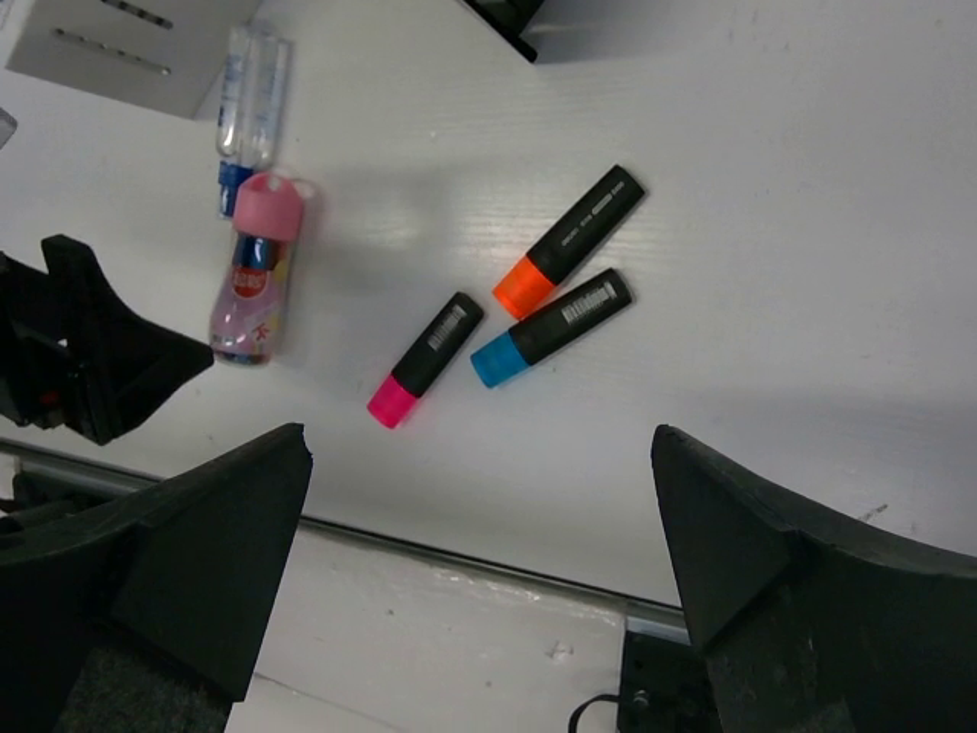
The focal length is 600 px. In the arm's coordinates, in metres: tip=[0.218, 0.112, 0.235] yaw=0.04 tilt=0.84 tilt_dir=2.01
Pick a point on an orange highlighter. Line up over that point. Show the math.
Orange highlighter: at (585, 228)
Where the gripper would land: (645, 356)
Gap right in the image ≈ -0.033 m
Gap up in the image ≈ 0.072 m
Image right, in the arm's axes = (cos(yaw), sin(yaw)) = (cos(0.04), sin(0.04)) = (0.999, 0.040)
Image up, in the arm's axes = (-sin(yaw), cos(yaw)) = (-0.040, 0.999)
Move = gap right · image right + gap up · image up = -0.033 · (0.999, 0.040) + 0.072 · (-0.040, 0.999) = (-0.036, 0.071) m
New position = tip + move = (0.218, 0.112) + (-0.036, 0.071) = (0.182, 0.183) m
Length of the move = √((-0.036)² + 0.071²) = 0.080 m
Lined up already (within 0.02 m)? 0.080 ≥ 0.02, so no
